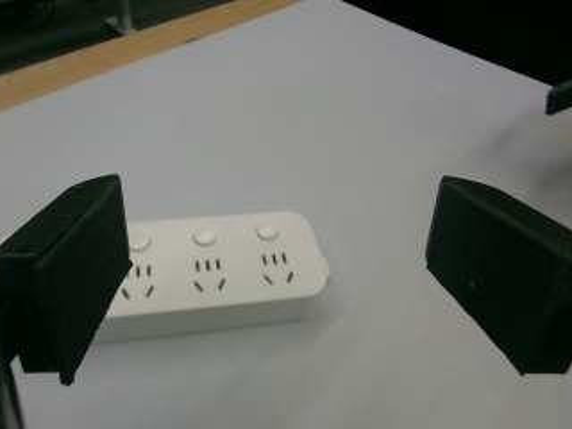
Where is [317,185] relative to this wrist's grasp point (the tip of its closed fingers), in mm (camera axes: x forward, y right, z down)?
(233, 27, -28)

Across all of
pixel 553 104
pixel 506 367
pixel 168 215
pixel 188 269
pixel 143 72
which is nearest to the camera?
pixel 188 269

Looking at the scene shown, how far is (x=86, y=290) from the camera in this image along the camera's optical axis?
77 millimetres

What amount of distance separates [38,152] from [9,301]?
1.039 feet

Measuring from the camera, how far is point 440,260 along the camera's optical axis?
4.04 inches

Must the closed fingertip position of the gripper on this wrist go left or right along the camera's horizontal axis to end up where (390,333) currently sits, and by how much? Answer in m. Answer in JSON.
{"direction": "right", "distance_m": 0.068}

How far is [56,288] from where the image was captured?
0.066 metres

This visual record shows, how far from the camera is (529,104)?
0.484 meters

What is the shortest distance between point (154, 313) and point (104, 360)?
0.151ft

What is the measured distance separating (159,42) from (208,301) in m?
0.416

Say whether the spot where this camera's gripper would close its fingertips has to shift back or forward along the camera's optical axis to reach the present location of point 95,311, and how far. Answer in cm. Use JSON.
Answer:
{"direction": "back", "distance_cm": 3.1}

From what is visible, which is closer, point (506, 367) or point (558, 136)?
point (506, 367)

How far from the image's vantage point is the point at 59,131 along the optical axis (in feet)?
1.128

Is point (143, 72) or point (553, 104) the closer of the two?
point (553, 104)

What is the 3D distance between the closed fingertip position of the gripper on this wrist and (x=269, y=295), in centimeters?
12.9

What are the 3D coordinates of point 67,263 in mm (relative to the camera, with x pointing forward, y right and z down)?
(69, -41, 9)

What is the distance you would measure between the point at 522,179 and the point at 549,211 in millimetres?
41

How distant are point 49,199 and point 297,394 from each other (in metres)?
0.236

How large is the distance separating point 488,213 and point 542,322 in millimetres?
23

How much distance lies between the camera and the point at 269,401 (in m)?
0.222

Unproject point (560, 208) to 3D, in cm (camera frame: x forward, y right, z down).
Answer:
(36.6, 24.2, -0.6)

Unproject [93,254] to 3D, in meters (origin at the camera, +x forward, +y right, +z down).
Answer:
(0.080, -0.041, 0.009)

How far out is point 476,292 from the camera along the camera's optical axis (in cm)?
9.1

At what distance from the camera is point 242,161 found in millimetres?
352

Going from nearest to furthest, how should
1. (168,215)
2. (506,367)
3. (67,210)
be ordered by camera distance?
(67,210) → (506,367) → (168,215)

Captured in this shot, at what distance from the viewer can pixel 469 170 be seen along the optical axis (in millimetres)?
386
